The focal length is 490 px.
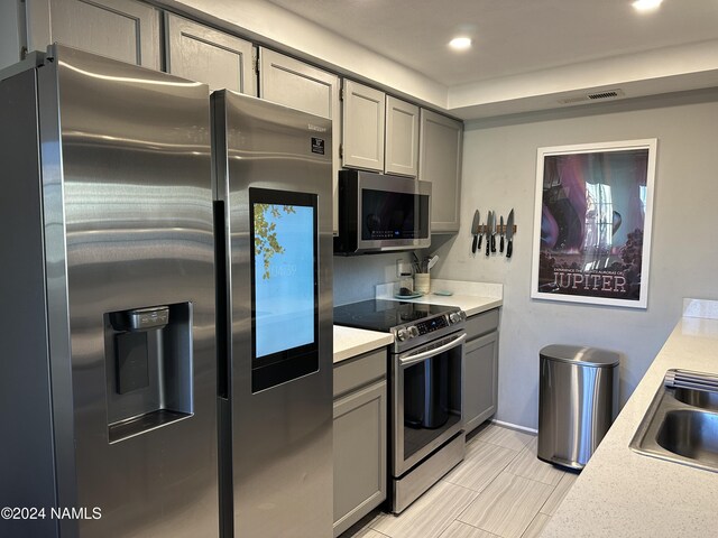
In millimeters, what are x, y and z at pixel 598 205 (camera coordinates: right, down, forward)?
(1535, -406, 3154)

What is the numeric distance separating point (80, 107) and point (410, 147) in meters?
2.22

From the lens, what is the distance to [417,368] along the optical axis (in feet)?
8.51

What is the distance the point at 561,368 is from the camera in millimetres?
2973

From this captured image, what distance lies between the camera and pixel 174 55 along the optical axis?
1719 millimetres

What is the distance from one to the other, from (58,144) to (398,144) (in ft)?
7.03

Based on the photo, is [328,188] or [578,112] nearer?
[328,188]

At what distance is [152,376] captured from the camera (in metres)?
1.31

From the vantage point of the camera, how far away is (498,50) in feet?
8.43

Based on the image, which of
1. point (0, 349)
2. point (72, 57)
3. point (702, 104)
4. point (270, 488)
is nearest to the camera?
point (72, 57)

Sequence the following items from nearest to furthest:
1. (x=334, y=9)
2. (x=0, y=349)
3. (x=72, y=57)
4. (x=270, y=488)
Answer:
(x=72, y=57) < (x=0, y=349) < (x=270, y=488) < (x=334, y=9)

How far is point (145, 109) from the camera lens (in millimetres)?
1204

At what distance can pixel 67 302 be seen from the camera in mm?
1088

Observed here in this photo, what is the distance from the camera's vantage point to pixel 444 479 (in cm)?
286

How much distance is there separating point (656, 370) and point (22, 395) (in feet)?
6.69

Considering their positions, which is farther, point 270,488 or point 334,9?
point 334,9

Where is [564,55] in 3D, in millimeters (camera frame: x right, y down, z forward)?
(1105, -1147, 2643)

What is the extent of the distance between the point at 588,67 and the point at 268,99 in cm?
185

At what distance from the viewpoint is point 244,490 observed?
1556 millimetres

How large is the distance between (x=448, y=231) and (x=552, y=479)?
1724 millimetres

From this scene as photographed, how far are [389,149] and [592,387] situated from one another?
184cm

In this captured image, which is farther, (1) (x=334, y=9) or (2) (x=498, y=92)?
(2) (x=498, y=92)

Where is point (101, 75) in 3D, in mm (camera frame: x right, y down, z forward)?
(-588, -442, 1124)
